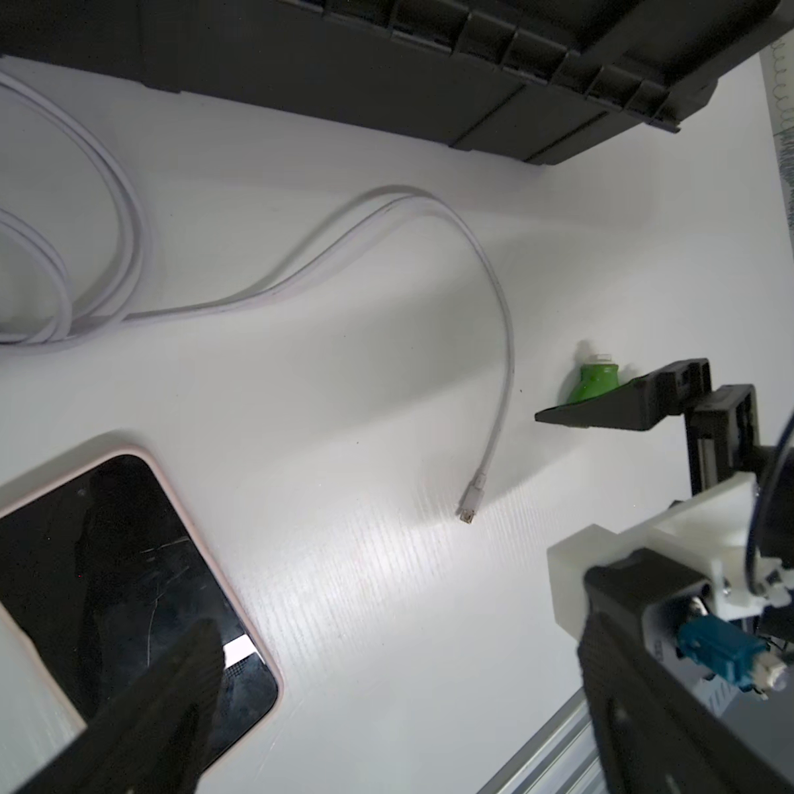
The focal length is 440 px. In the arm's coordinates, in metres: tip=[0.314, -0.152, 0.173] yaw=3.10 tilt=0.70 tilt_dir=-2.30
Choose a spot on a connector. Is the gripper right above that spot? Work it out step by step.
Connector: pixel (470, 503)
Spot straight below the gripper: (262, 502)
Gap right in the image ≈ 0.137 m
Gap up in the image ≈ -0.013 m
Image right, in the arm's axes = (cos(yaw), sin(yaw)) = (cos(3.10), sin(3.10)) = (-0.999, 0.042)
Image up, in the arm's axes = (-sin(yaw), cos(yaw)) = (-0.042, -0.999)
Move = gap right * image right + gap up * image up = 0.137 * (-0.999, 0.042) + (-0.013) * (-0.042, -0.999) = (-0.136, 0.019) m
Goal = tip + move = (0.314, -0.152) + (-0.136, 0.019) = (0.178, -0.133) m
Distance to move = sqrt((-0.136)^2 + 0.019^2) = 0.137 m
Lined up (within 0.02 m)? 0.137 >= 0.02, so no
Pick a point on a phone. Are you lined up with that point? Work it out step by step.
Phone: pixel (95, 566)
Spot straight below the gripper: (262, 502)
Gap right in the image ≈ -0.073 m
Gap up in the image ≈ -0.018 m
Image right, in the arm's axes = (cos(yaw), sin(yaw)) = (cos(3.10), sin(3.10)) = (-0.999, 0.042)
Image up, in the arm's axes = (-sin(yaw), cos(yaw)) = (-0.042, -0.999)
Move = gap right * image right + gap up * image up = -0.073 * (-0.999, 0.042) + (-0.018) * (-0.042, -0.999) = (0.074, 0.015) m
Goal = tip + move = (0.314, -0.152) + (0.074, 0.015) = (0.388, -0.137) m
Distance to move = sqrt(0.074^2 + 0.015^2) = 0.076 m
Lined up (within 0.02 m)? 0.076 >= 0.02, so no
